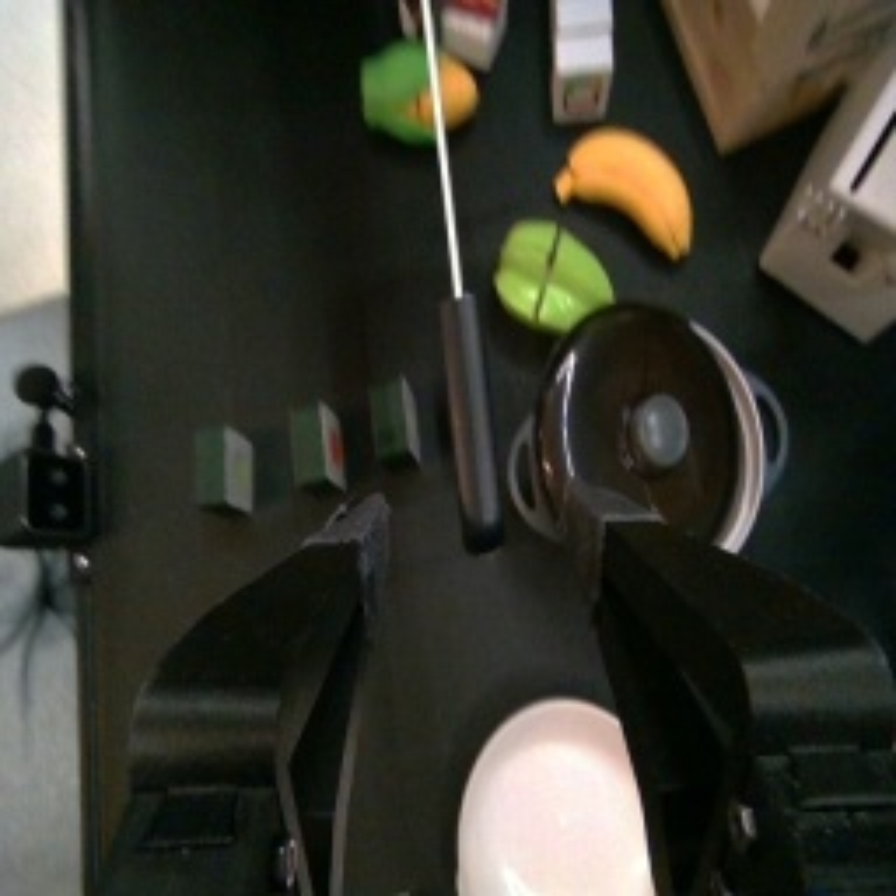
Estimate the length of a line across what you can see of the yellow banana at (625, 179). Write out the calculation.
Actual span ~ 8.7 cm
Edge pixels: (570, 151), (691, 214)
Span in the image = sqrt((691 - 570)**2 + (214 - 151)**2) = 136 px
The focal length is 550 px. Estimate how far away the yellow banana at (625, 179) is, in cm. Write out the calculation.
Distance from the camera = focal length * actual span / span in the image = 550 * 8.7 / 136 = 35.2 cm
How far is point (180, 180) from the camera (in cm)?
43.5
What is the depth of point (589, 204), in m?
0.384
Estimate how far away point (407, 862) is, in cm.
32.8
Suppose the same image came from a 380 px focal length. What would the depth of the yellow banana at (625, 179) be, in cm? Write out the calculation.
Distance from the camera = focal length * actual span / span in the image = 380 * 8.7 / 136 = 24.3 cm
